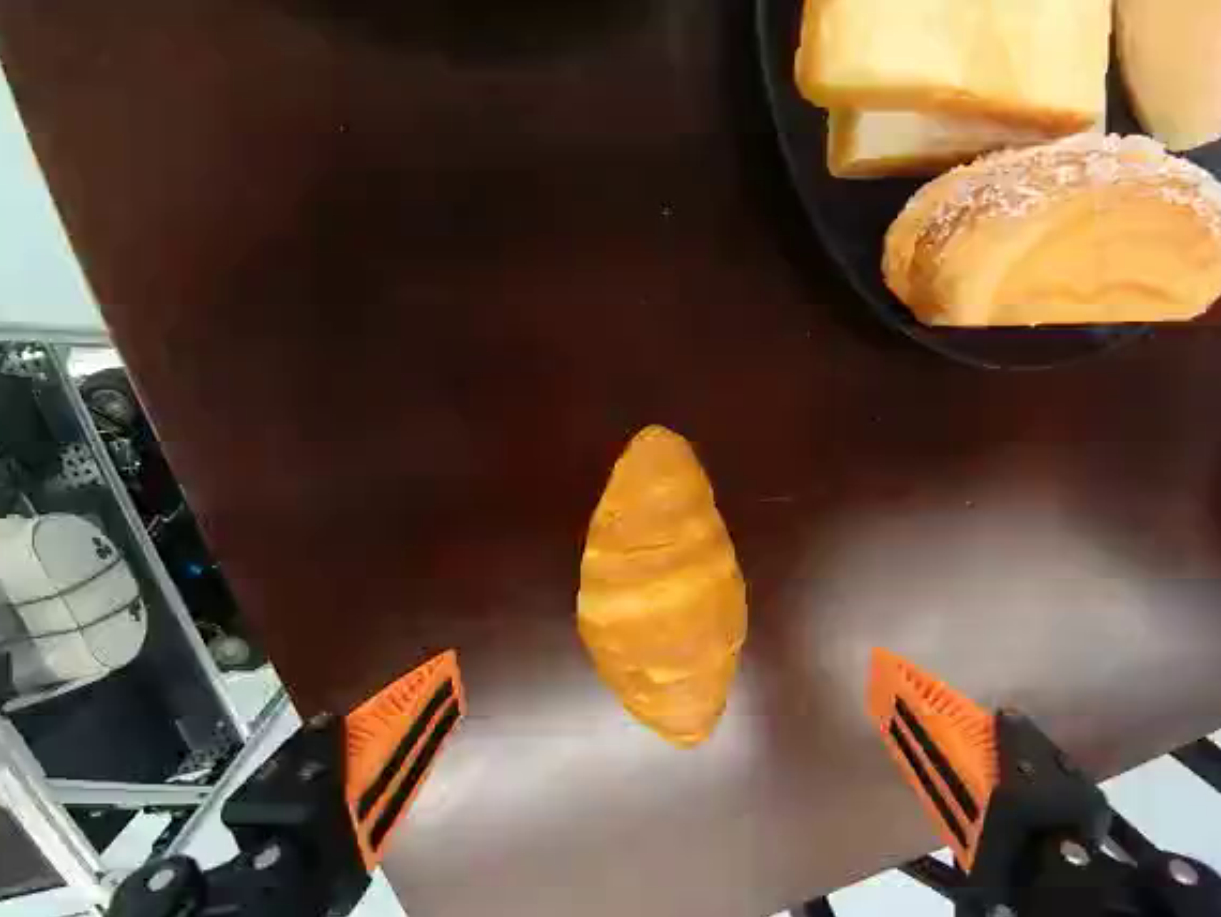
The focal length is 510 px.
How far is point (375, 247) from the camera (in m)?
0.172
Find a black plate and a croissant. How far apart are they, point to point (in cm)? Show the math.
Black plate: at (851, 215), depth: about 19.6 cm
Croissant: at (662, 585), depth: about 18.7 cm
Offset in the image plane: about 15.9 cm
Depth offset = 19.6 - 18.7 = 0.9 cm
Straight-line distance = sqrt(offset in the image plane^2 + depth offset^2) = sqrt(15.9^2 + 0.9^2) = 15.9 cm
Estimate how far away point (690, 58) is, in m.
0.175
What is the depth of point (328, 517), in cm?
19.4
